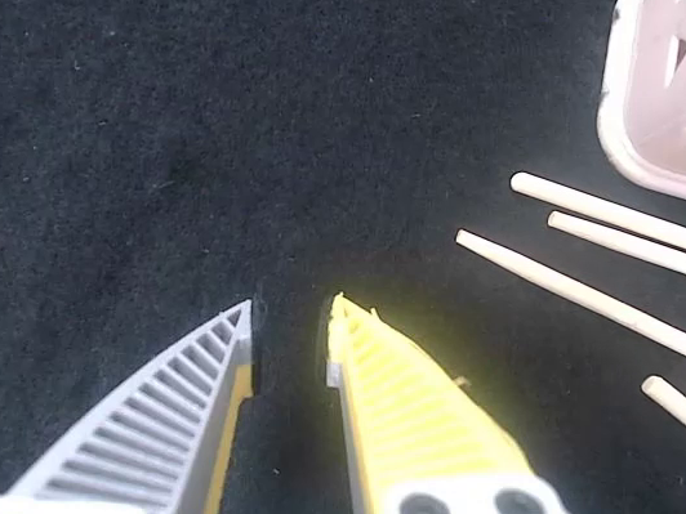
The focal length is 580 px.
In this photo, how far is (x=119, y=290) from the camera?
0.491 ft

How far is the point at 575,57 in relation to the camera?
0.181 m

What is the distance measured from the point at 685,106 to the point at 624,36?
45 mm

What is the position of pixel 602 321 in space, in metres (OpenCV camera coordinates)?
(0.071, 0.017, 0.165)

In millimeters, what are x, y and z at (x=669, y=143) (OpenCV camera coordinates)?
(86, -30, 157)

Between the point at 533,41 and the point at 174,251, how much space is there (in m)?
0.124

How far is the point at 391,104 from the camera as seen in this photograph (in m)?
0.171

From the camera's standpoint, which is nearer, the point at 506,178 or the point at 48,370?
the point at 48,370

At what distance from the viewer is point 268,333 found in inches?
6.02

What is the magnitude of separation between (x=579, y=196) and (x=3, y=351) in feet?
0.522

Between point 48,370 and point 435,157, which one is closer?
point 48,370

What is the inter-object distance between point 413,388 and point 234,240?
73 millimetres

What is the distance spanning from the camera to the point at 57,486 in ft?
0.265

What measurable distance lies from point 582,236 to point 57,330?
0.469 feet

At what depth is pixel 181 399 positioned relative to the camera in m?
0.101

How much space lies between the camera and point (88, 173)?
15.5 centimetres

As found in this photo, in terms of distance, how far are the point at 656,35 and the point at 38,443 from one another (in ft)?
0.632

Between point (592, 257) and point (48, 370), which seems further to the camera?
point (592, 257)

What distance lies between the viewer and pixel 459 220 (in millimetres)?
166

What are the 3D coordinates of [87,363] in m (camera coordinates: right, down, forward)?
(-0.064, 0.027, 0.145)

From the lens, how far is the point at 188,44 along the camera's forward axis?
0.548 feet
